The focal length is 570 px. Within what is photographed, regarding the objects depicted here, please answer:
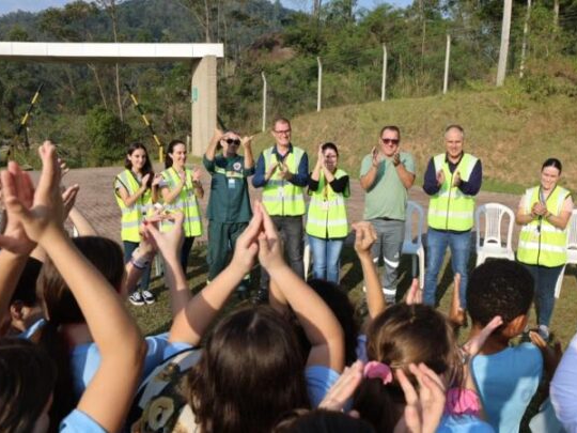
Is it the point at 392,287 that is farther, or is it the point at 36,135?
the point at 36,135

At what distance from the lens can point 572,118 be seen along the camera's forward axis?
15.4 m

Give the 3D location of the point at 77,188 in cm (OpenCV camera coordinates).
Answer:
(-90, -12, 251)

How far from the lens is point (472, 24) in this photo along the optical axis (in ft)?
84.1

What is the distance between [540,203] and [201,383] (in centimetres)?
428

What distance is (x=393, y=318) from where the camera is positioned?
6.11 feet

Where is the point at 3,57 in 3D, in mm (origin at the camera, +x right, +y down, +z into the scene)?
(-10804, -6053, 22419)

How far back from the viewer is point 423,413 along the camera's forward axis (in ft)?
4.46

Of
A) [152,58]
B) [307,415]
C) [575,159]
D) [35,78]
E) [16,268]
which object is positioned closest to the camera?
[307,415]

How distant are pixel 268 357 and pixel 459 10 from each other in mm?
31289

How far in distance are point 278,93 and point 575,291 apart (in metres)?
20.8

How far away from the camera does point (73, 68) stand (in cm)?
4747

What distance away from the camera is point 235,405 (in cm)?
151

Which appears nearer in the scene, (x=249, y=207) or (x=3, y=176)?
(x=3, y=176)

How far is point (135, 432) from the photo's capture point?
5.54 feet

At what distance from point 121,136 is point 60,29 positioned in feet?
48.9

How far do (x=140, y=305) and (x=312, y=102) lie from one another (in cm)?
1841

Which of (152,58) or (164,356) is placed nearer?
(164,356)

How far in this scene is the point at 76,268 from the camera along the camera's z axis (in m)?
1.44

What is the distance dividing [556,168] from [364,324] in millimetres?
3276

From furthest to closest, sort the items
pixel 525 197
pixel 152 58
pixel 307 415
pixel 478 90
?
1. pixel 152 58
2. pixel 478 90
3. pixel 525 197
4. pixel 307 415

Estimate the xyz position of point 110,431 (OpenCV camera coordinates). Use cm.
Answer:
(-45, 54, 148)

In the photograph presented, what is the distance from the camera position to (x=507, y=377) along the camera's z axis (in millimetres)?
2200
